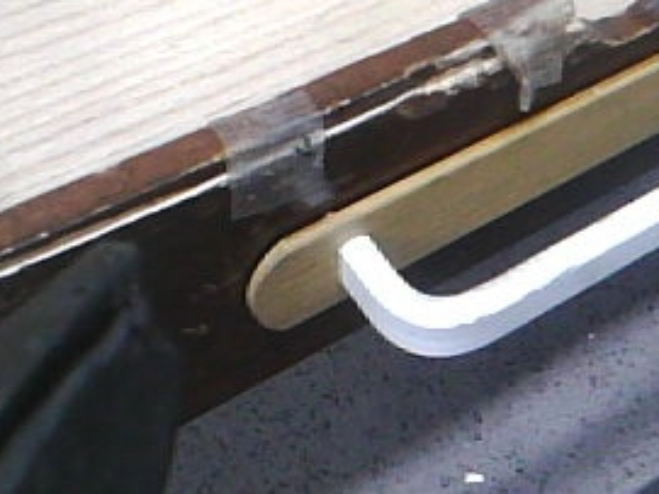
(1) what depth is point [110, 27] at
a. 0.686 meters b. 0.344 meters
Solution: b
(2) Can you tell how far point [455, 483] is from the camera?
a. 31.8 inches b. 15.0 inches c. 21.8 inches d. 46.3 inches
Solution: b
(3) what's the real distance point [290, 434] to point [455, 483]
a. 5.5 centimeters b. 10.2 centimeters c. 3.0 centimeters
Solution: a
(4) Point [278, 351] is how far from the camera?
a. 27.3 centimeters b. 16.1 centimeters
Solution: a
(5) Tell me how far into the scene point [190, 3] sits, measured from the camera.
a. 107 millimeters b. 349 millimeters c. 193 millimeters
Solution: b
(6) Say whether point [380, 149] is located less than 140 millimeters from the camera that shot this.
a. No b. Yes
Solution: a
